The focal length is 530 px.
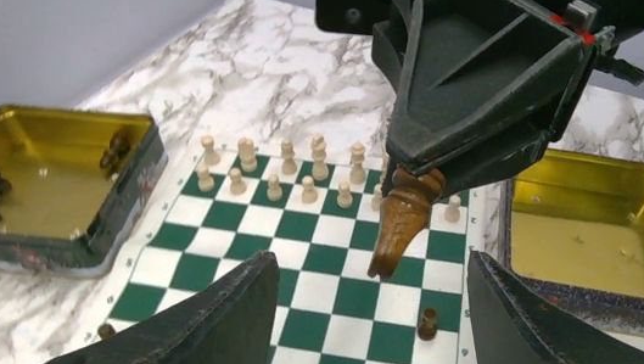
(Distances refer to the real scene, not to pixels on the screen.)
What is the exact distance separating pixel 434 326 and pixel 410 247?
96 millimetres

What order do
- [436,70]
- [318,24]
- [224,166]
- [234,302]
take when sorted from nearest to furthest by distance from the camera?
[234,302] < [436,70] < [318,24] < [224,166]

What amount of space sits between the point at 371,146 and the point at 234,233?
18.7 cm

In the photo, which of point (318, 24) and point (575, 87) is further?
point (318, 24)

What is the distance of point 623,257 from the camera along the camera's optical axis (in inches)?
18.75

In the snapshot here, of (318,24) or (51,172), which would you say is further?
(51,172)

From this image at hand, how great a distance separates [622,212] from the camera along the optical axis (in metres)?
0.516

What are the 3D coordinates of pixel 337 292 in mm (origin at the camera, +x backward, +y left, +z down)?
(-472, -15, 99)

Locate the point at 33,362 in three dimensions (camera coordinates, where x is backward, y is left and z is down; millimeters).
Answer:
(-448, 226, 144)

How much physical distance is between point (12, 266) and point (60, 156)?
0.155 m

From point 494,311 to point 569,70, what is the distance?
4.54 inches

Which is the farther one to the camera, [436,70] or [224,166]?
[224,166]

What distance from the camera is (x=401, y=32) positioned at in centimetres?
24.2

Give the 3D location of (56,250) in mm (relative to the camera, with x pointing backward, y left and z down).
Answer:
(-475, 220, 58)

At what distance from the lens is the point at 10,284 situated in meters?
0.505

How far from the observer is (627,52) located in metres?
0.661

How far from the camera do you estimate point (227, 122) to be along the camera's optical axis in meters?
0.654

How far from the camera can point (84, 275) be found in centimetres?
49.9

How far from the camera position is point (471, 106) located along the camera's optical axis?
0.572ft

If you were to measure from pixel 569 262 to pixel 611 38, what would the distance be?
31.3cm

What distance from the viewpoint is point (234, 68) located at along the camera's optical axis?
73.7 centimetres

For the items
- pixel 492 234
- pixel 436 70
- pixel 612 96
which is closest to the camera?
pixel 436 70

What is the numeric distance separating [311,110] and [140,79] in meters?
0.232
